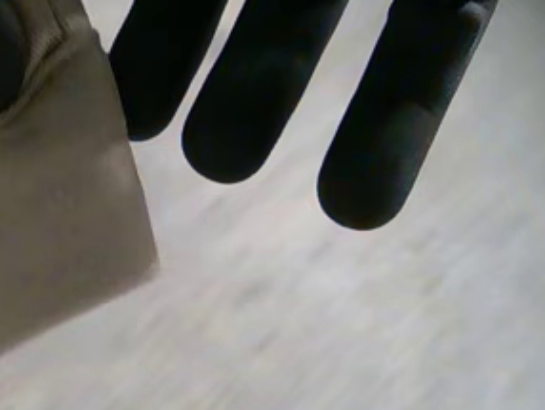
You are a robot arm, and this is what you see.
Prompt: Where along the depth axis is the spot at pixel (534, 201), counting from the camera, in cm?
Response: Roughly 88.3 cm.

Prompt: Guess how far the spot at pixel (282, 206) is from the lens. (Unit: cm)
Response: Roughly 71.0 cm from the viewpoint.

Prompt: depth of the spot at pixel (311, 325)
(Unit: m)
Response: The spot at pixel (311, 325) sits about 0.652 m away.

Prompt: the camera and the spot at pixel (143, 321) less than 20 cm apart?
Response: no

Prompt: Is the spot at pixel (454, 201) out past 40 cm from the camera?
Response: yes

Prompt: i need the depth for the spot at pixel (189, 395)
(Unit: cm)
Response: The spot at pixel (189, 395) sits about 56.0 cm away.

